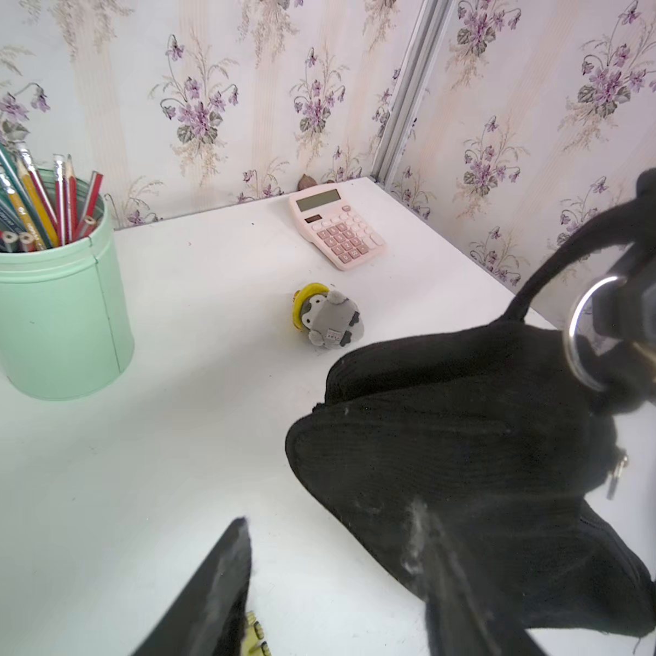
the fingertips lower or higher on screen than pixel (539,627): Higher
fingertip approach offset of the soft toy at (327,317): 31 cm
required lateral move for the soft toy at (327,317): Left
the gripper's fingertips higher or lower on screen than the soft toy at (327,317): Lower
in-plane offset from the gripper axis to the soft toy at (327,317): 2 cm left / 9 cm down
